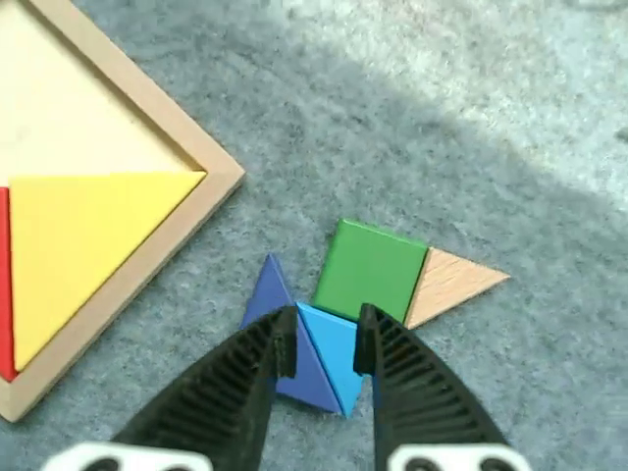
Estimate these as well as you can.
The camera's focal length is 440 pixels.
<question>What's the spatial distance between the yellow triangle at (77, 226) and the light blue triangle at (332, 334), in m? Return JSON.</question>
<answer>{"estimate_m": 0.10}</answer>
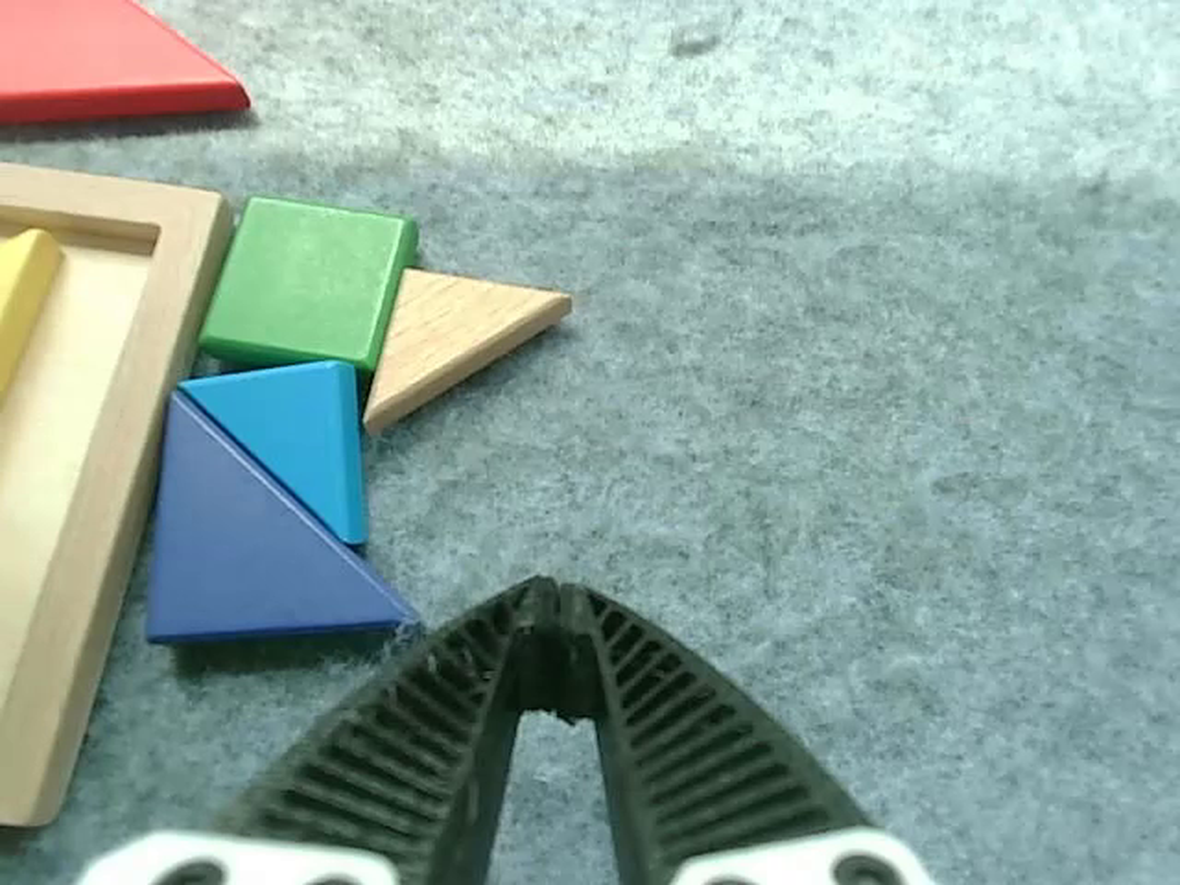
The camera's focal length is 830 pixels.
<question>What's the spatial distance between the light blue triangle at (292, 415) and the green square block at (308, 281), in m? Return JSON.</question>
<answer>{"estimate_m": 0.03}</answer>
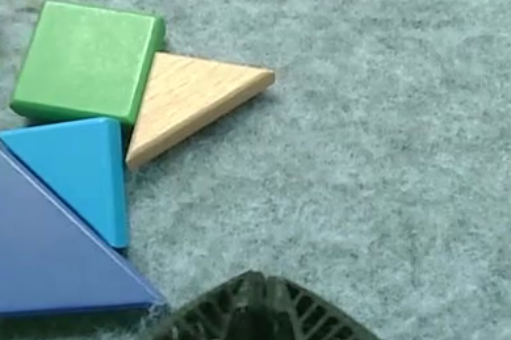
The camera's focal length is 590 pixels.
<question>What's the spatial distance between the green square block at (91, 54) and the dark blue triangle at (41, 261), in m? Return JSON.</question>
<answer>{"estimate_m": 0.06}</answer>
